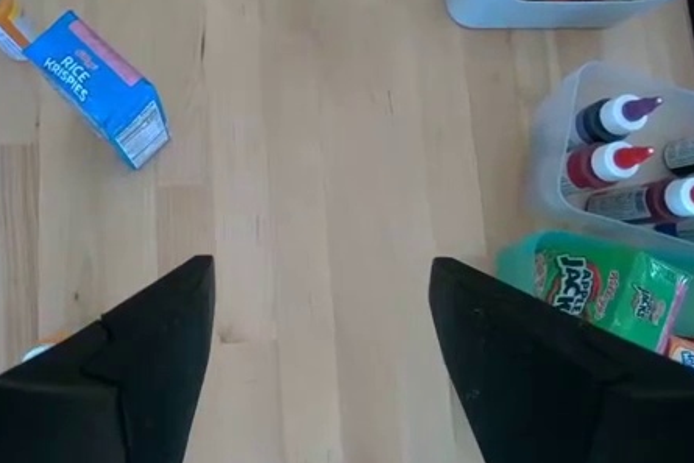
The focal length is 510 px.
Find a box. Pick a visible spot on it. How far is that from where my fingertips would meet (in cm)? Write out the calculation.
Where the fingertips would meet: pixel (329, 279), depth ~ 10.9 cm
Box: pixel (103, 86), depth ~ 30.3 cm
Ahead = object depth - fingertip depth = 30.3 - 10.9 = 19.4 cm
Right of the fingertips ~ -11.6 cm
Down from the fingertips ~ -8.2 cm
Total distance = sqrt(ahead**2 + right**2 + down**2) = sqrt(19.4**2 + (-11.6)**2 + (-8.2)**2) = 24.0 cm
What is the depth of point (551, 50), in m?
0.478
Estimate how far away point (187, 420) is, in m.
0.087
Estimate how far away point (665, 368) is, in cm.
6.1
